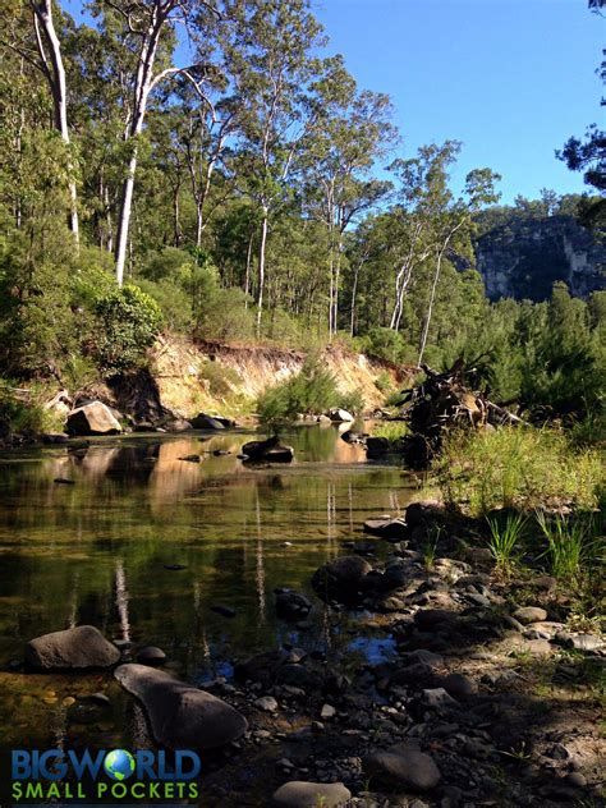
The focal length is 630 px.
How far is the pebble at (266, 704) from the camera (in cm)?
364.3
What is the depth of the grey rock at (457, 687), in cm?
375.2
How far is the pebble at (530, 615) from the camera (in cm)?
484.0
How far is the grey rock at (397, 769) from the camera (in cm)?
282.2
